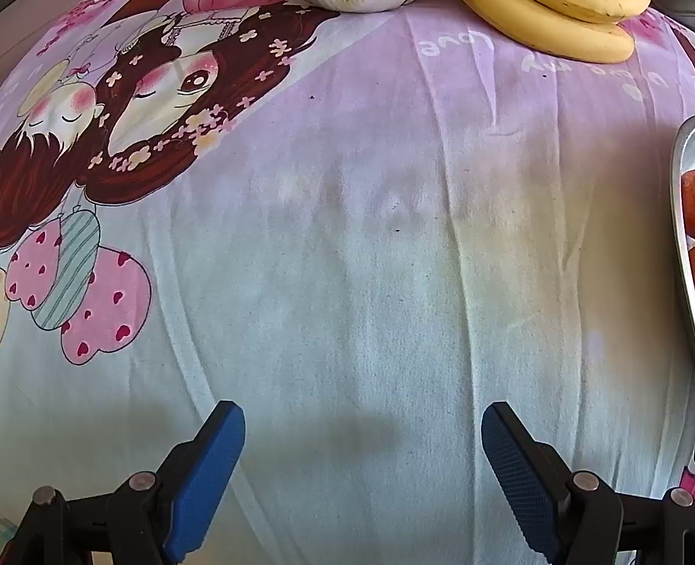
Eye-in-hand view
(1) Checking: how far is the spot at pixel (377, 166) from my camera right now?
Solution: Roughly 17 cm.
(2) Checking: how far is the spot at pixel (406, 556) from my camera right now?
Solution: Roughly 12 cm.
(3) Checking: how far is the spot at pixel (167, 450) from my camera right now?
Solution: Roughly 14 cm.
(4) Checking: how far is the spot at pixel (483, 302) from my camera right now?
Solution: Roughly 15 cm.
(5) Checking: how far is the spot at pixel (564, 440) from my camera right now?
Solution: Roughly 12 cm.
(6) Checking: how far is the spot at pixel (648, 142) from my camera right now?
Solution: Roughly 16 cm.
